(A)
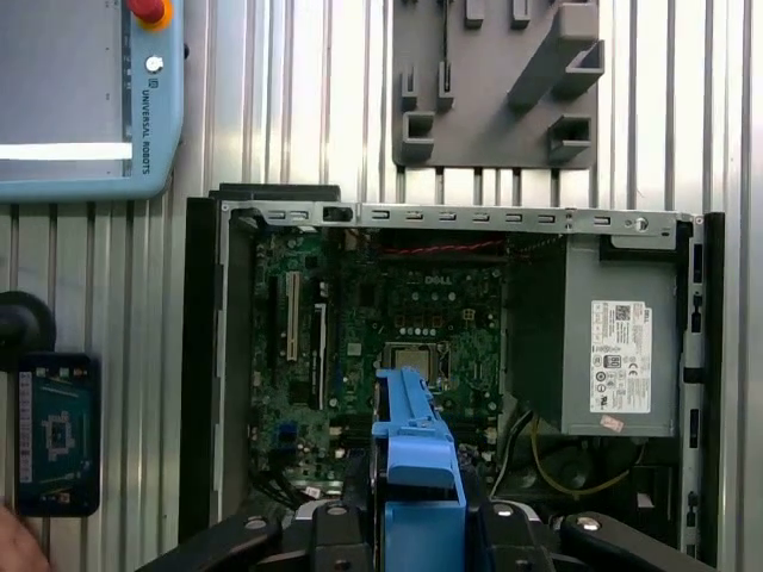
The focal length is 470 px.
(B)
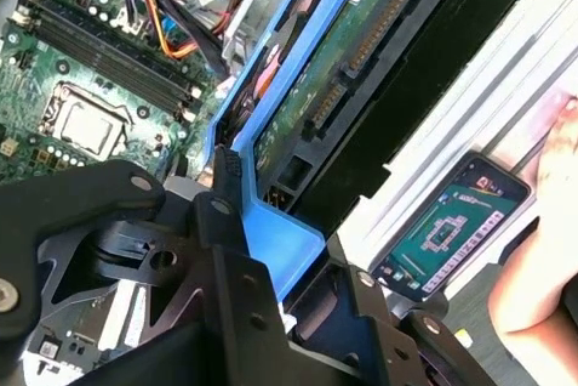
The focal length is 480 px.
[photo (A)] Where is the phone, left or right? left
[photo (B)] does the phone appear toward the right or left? right
